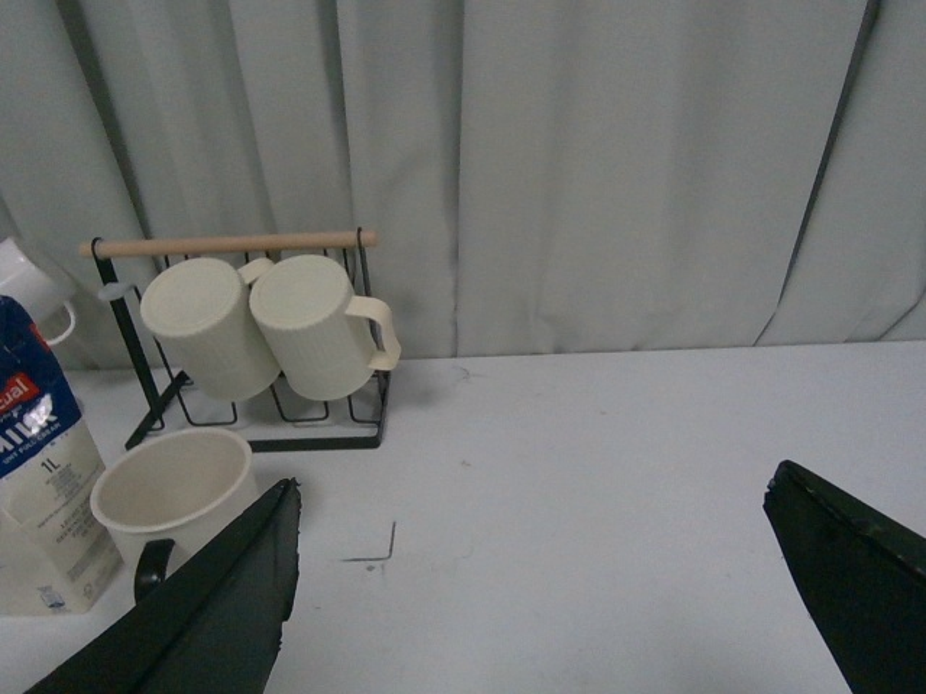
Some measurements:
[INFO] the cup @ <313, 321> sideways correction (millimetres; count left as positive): 115
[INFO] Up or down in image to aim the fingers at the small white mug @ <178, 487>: down
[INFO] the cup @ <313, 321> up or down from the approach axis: down
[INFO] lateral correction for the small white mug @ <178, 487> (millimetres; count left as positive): 214
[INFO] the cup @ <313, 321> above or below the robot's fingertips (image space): above
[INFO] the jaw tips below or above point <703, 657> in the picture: above
